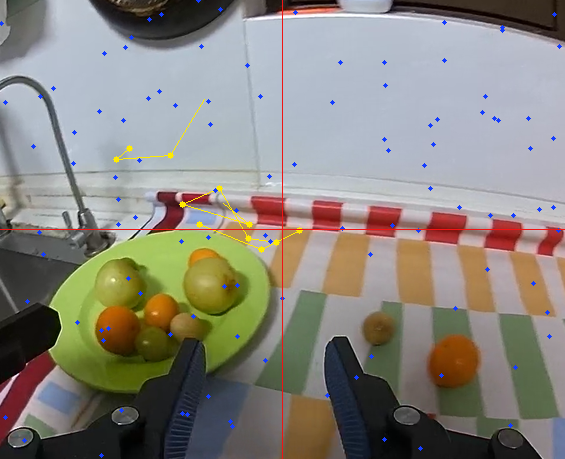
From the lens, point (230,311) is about 308 mm away.
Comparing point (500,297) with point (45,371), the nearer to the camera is point (45,371).
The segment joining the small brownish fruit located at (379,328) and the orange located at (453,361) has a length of 66 mm.
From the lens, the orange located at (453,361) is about 225 mm away.
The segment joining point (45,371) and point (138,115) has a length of 334 mm.
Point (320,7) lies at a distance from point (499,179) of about 282 mm.
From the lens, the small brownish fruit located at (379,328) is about 271 mm away.
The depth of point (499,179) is 361 mm.
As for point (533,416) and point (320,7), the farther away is point (320,7).
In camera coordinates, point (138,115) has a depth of 440 mm.
